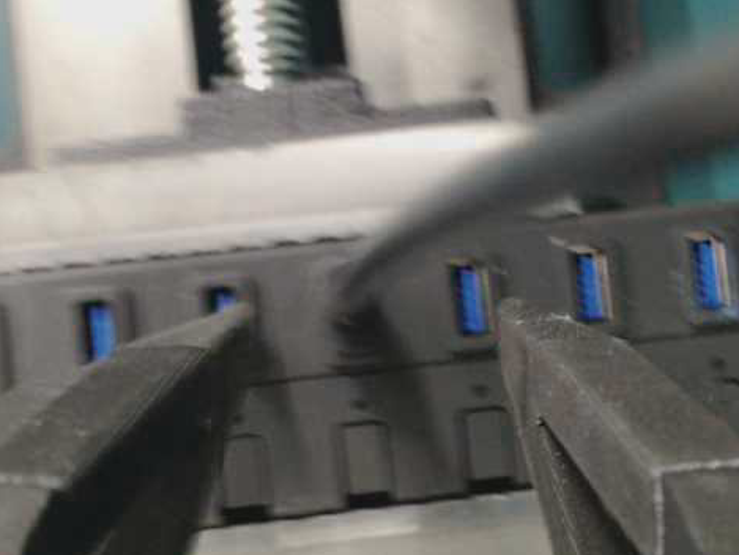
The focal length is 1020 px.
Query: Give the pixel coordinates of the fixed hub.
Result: 345,379
